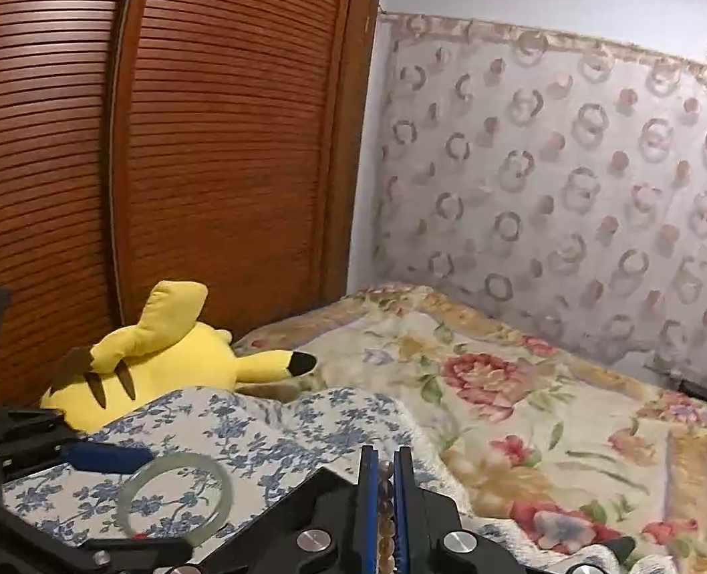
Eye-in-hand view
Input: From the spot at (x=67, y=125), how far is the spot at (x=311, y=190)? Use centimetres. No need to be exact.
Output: 79 centimetres.
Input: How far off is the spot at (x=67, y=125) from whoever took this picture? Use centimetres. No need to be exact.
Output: 66 centimetres.
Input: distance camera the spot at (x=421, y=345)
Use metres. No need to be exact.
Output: 1.20 metres.
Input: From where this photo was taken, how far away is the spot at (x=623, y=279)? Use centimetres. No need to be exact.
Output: 164 centimetres.
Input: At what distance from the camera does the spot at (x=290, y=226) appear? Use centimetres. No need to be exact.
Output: 127 centimetres.
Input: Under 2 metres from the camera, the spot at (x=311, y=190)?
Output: Yep.
